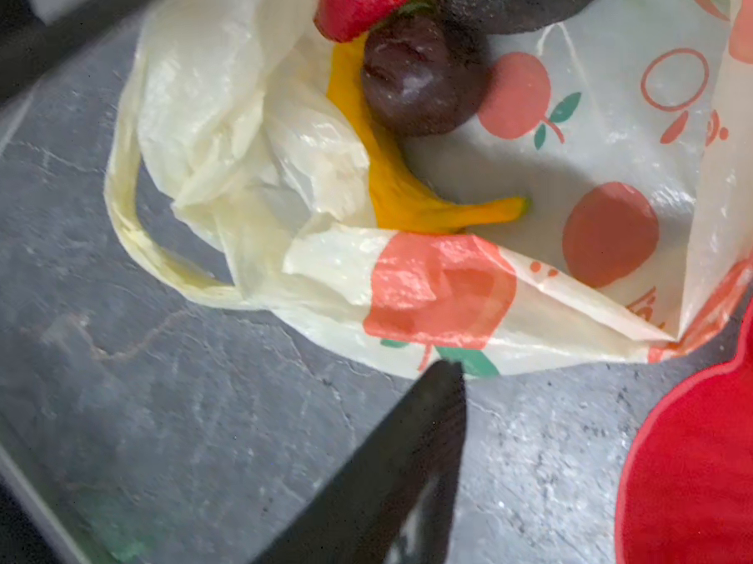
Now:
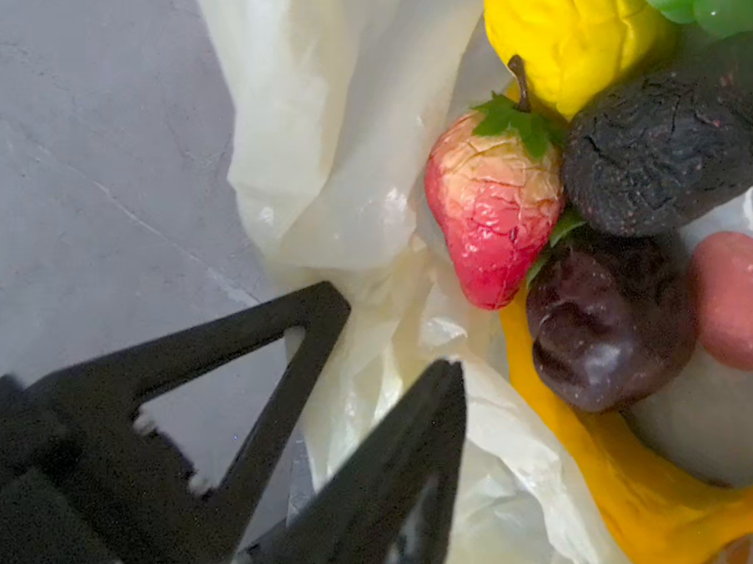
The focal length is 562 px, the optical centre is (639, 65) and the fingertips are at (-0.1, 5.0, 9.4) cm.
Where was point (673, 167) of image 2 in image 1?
out of view
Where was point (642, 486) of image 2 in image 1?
[406, 183]
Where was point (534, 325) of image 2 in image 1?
[369, 52]
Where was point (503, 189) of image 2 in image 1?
out of view
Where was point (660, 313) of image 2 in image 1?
[464, 72]
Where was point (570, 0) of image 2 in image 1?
out of view
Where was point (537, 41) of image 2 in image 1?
out of view
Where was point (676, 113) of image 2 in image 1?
out of view
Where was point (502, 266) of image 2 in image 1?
[362, 1]
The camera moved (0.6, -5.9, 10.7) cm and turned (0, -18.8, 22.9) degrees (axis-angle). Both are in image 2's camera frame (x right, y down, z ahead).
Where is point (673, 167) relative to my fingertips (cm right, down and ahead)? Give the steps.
Match in image 1: out of view, so can't triangulate
Depth ≈ 17.1 cm
Right of the camera ≈ 1.0 cm
Down from the camera ≈ 2.9 cm
From the fingertips = (right, down, depth) - fingertips = (1.0, 2.9, 17.1) - (-0.1, 5.0, 9.4) = (1.1, -2.1, 7.7) cm
Between the fingers? no
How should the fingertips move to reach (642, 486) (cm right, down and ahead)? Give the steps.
Match in image 1: (406, 183)
Lens distortion: small
With the camera's turn undone = (406, 183) rotated by (0, 18.8, -22.9) degrees = (657, 217)
Parallax in y = 217 - 486 = -269 px
Pixels from centre = 217 - 65 = 152 px
Depth = (focal length × move down - pixels from centre × move ahead) / parallax = (562 × (-5.9) - 152 × 10.7) / (-269) = (-3315.8 - 1626.4) / (-269) = -4942.2 / (-269) = 18.4 cm
Right of the camera ≈ 0.1 cm
Down from the camera ≈ 12.9 cm
From the fingertips = (right, down, depth) - fingertips = (0.1, 12.9, 18.4) - (-0.1, 5.0, 9.4) = (0.2, 7.9, 9.0) cm
Between the fingers? no
